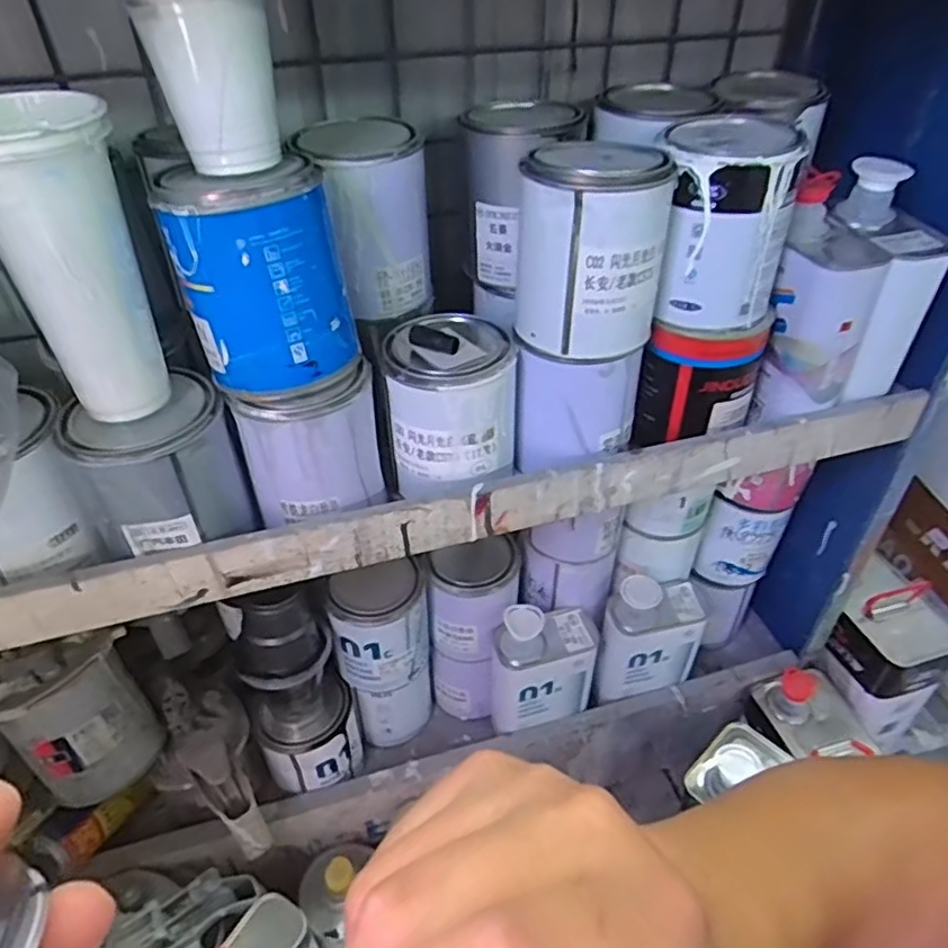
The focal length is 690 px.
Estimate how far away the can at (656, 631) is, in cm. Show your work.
Opposite edges: (634, 574), (634, 696)
Real span ~ 14.6 cm
Span in the image = 696 - 574 = 122 px
Depth = focal length * real span / span in the image = 690 * 14.6 / 122 = 82.6 cm
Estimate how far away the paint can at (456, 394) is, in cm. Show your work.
Opposite edges: (442, 314), (442, 492)
Real span ~ 14.7 cm
Span in the image = 492 - 314 = 178 px
Depth = focal length * real span / span in the image = 690 * 14.7 / 178 = 57.0 cm
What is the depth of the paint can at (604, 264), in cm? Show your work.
Opposite edges: (594, 142), (594, 362)
Real span ~ 16.1 cm
Span in the image = 362 - 142 = 220 px
Depth = focal length * real span / span in the image = 690 * 16.1 / 220 = 50.5 cm
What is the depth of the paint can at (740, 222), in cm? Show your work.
Opposite edges: (736, 113), (728, 332)
Real span ~ 16.8 cm
Span in the image = sqrt((736 - 728)**2 + (332 - 113)**2) = 219 px
Depth = focal length * real span / span in the image = 690 * 16.8 / 219 = 52.9 cm
